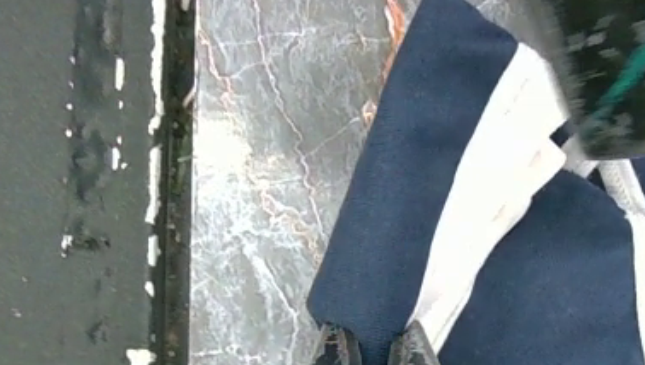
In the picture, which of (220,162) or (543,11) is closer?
(543,11)

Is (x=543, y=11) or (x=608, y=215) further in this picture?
(x=608, y=215)

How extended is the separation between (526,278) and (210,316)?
7.2 cm

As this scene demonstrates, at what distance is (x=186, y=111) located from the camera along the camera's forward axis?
0.579 feet

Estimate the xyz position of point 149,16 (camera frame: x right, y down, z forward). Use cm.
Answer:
(-4.0, -3.8, 18.0)

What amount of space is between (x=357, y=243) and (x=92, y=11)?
88mm

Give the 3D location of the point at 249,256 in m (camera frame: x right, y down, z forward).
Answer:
(-0.016, 0.017, 0.170)

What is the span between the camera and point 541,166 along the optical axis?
0.156 meters

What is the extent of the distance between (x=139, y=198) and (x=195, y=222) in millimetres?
13

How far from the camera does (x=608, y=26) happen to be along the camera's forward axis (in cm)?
10.7

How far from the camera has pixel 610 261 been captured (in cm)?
16.4

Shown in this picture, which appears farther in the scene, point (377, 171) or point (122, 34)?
point (122, 34)

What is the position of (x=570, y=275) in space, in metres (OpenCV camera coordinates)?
(0.057, 0.021, 0.163)

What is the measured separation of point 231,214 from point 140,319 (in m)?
0.031

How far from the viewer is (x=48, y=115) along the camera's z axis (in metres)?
0.173

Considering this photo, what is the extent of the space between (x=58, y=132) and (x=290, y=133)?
52 mm

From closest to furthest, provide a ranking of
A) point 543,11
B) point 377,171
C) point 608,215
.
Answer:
1. point 543,11
2. point 377,171
3. point 608,215

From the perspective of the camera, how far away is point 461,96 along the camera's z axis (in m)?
0.152

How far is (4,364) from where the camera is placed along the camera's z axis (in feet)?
0.525

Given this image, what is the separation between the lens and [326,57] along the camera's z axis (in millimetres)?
183

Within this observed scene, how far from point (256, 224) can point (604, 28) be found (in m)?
0.092

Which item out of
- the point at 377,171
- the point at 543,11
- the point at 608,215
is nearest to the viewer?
the point at 543,11

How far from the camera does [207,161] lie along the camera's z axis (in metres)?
0.174
